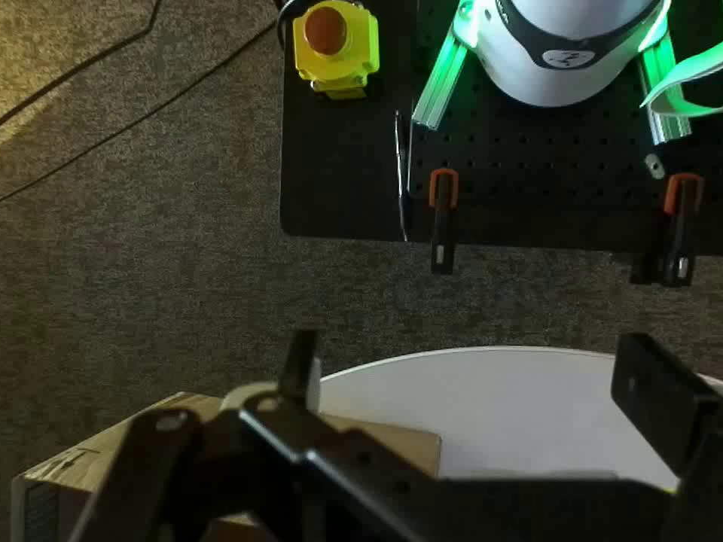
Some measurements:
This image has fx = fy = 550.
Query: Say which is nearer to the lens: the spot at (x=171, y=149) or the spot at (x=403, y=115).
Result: It's the spot at (x=403, y=115).
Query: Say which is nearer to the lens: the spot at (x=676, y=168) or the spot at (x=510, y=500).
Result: It's the spot at (x=510, y=500).
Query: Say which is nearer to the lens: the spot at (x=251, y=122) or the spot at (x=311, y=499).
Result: It's the spot at (x=311, y=499).
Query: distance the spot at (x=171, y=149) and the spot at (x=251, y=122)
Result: Close to 25.6cm.
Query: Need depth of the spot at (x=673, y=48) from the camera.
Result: Estimated at 53.0cm.
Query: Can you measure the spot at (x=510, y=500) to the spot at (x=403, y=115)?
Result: About 54.0cm, straight-line.
